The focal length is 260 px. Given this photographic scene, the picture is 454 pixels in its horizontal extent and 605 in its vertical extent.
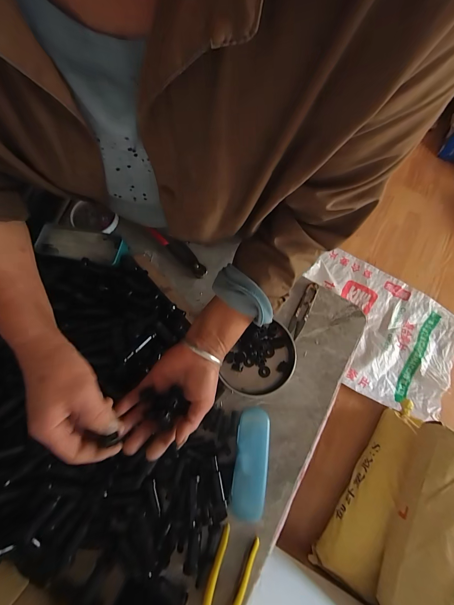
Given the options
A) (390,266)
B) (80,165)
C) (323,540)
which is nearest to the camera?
(80,165)

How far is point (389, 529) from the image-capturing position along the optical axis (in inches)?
35.86

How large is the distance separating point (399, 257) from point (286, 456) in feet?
4.92

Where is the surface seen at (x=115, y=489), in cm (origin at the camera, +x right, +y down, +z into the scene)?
(-15.9, 26.7, 37.7)

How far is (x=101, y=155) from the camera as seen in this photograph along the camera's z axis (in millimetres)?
219

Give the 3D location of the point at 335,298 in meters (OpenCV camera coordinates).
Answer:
(0.214, -0.008, 0.518)

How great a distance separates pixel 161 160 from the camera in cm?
20.4

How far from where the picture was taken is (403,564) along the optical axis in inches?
32.88

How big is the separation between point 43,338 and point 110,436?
119 mm

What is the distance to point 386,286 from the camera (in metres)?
1.44

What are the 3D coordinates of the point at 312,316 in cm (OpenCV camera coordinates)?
(16.4, 2.8, 50.8)

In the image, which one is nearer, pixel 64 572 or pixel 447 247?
pixel 64 572

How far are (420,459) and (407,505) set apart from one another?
6.21 inches

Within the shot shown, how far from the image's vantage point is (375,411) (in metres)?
1.21

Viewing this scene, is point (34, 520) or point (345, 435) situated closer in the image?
point (34, 520)

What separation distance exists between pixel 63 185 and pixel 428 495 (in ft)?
4.21

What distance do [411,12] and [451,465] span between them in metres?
1.22

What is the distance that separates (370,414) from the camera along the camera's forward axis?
1207 mm

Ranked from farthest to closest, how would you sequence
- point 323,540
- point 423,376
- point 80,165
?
point 423,376
point 323,540
point 80,165

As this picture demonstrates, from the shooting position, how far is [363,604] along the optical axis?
91.5 centimetres

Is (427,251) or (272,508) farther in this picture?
(427,251)

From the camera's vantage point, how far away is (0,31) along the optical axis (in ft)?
0.41

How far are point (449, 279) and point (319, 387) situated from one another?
5.114 ft
